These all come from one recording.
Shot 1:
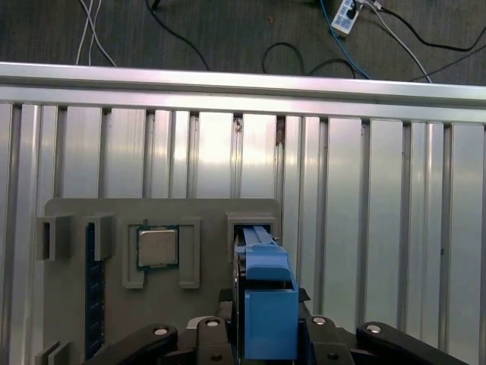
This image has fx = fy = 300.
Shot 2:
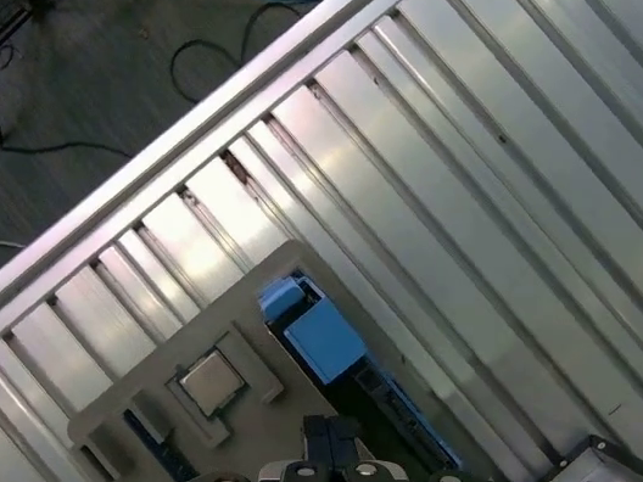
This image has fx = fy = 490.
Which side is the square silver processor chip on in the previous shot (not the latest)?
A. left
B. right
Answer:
A
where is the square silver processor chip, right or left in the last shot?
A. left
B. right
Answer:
A
